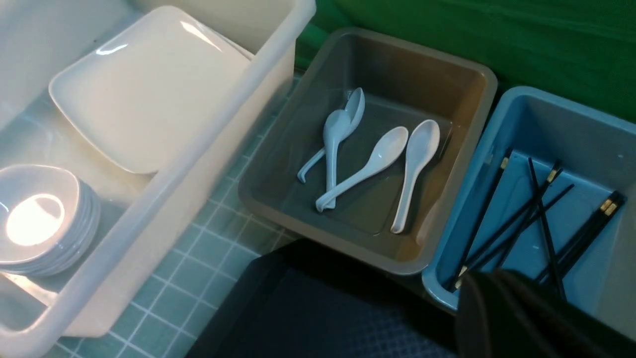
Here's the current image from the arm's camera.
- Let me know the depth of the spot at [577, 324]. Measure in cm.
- Maybe 8.7 cm.
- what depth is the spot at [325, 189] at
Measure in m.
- Its depth is about 0.595 m.
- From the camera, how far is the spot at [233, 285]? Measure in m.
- About 0.541 m.
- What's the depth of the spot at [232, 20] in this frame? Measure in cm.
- Somewhere near 64.8 cm.
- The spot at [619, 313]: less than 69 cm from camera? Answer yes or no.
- Yes.
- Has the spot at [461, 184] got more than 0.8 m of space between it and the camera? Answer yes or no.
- No.
